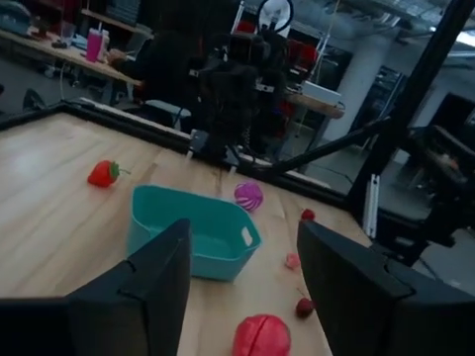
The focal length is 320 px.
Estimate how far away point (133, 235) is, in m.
0.35
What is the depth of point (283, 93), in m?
0.53
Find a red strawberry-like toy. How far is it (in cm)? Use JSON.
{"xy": [263, 334], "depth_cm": 27.2}
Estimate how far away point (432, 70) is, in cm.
67.0
